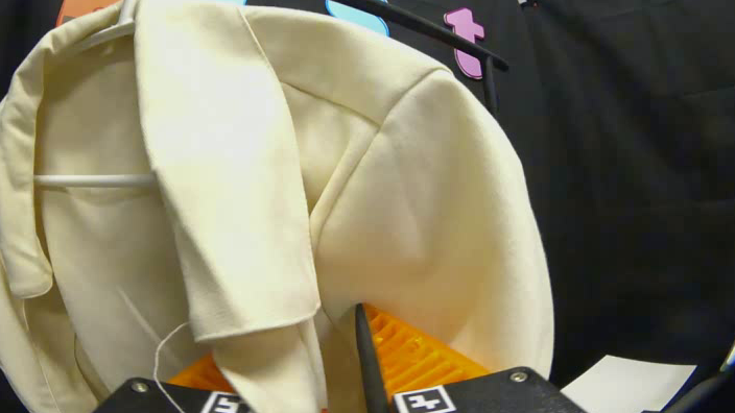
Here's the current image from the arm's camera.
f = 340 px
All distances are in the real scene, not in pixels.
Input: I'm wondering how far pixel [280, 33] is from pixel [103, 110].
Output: Around 13.0 cm
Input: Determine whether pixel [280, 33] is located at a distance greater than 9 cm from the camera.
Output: Yes
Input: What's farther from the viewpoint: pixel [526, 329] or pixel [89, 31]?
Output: Pixel [89, 31]
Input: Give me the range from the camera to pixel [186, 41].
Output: Around 11.8 cm
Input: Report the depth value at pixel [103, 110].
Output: Around 15.2 cm
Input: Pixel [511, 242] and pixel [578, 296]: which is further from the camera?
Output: Pixel [578, 296]
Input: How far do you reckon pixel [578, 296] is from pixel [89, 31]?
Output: Around 145.5 cm
